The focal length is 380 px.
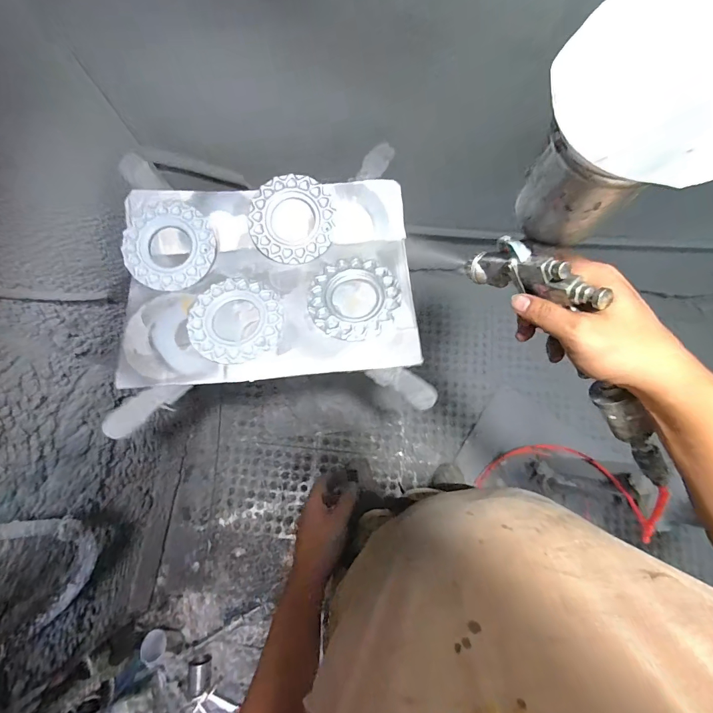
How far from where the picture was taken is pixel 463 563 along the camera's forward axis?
289mm

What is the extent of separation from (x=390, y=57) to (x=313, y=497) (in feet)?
2.94

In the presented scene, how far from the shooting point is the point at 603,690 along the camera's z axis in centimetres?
18.6

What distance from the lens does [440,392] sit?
1.36m

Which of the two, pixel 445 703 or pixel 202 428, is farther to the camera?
pixel 202 428

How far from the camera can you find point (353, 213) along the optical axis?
2.327 ft

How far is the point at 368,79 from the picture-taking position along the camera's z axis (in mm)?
838

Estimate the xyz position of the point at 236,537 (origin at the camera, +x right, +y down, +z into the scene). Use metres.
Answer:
(-0.400, 0.603, 1.254)

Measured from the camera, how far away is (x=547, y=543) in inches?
11.52

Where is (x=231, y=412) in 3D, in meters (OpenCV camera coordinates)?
(-0.440, 0.196, 1.319)

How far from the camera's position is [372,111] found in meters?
0.87

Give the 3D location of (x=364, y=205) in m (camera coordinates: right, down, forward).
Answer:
(0.016, -0.286, 0.710)

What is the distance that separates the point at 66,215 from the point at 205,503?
93.7cm

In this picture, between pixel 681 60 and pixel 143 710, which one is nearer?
pixel 681 60

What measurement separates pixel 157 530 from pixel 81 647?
1.070 ft

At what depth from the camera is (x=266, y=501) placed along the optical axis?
126.8 cm

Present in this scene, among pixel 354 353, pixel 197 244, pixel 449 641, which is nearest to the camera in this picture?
pixel 449 641

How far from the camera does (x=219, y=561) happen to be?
1238mm

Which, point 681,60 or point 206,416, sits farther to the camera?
point 206,416

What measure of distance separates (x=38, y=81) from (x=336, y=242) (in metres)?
0.59

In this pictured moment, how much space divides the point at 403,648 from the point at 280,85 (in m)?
1.04

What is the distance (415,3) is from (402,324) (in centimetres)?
65.1

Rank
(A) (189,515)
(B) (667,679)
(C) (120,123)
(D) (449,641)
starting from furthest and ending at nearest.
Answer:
(A) (189,515) > (C) (120,123) > (D) (449,641) > (B) (667,679)
